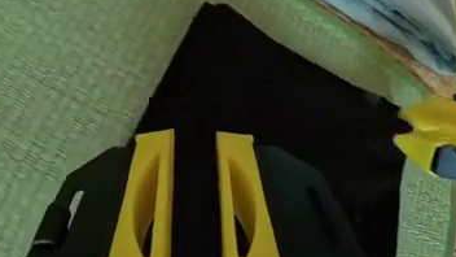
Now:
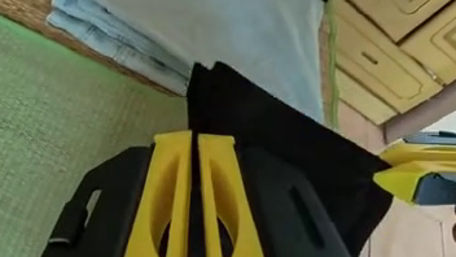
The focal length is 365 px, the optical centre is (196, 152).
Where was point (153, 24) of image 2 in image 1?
out of view
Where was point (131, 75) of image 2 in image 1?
out of view
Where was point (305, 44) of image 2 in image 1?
out of view
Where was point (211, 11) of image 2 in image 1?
out of view
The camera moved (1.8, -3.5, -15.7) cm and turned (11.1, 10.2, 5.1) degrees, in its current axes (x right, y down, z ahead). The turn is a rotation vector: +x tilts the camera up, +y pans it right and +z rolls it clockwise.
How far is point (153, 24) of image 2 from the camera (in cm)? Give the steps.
In image 1: out of view, so can't triangulate
Estimated depth ≈ 47.8 cm
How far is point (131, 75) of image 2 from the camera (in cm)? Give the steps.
In image 1: out of view, so can't triangulate
Estimated depth ≈ 49.0 cm
